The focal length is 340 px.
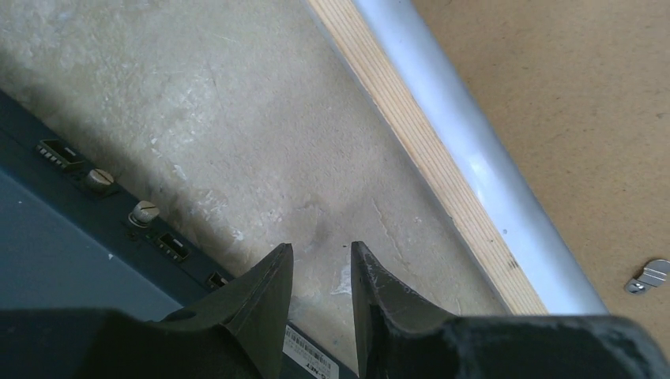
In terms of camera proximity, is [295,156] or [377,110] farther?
[295,156]

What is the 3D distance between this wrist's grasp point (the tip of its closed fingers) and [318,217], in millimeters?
29

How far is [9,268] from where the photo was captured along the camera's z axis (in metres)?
0.133

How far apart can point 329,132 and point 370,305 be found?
0.101 m

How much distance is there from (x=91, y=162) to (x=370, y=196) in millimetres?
137

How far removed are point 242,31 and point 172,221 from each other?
9.9 centimetres

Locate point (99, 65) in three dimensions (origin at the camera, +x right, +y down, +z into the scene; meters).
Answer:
(-0.112, -0.059, 0.156)

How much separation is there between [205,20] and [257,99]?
41mm

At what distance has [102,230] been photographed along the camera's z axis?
0.135 m

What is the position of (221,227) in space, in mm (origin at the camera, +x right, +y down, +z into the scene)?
(-61, 18, 175)

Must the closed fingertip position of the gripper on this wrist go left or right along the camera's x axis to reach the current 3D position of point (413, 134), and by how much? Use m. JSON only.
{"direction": "right", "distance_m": 0.039}

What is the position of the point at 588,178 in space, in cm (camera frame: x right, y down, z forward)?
(12.0, -0.7, 16.3)

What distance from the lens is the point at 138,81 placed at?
15.8 centimetres

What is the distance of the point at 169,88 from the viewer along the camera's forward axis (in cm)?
15.9

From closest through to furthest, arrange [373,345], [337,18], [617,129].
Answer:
[373,345] → [337,18] → [617,129]

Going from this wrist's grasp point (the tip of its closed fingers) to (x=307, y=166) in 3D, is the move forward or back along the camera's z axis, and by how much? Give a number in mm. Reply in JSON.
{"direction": "forward", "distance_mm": 20}

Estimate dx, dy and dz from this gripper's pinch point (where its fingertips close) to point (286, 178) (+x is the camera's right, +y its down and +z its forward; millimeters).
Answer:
(-19, -32, 21)

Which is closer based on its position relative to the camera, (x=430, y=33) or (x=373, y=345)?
(x=373, y=345)

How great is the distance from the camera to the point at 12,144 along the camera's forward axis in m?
0.135

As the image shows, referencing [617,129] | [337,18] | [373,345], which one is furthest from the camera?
[617,129]

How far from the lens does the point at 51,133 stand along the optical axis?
0.158 metres

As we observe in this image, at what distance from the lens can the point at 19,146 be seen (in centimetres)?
13.7

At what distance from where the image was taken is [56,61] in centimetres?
15.6

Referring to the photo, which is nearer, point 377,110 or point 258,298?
point 258,298

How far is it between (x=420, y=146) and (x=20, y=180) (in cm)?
15.7

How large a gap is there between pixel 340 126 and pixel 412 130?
0.036 metres

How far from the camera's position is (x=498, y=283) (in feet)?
0.535
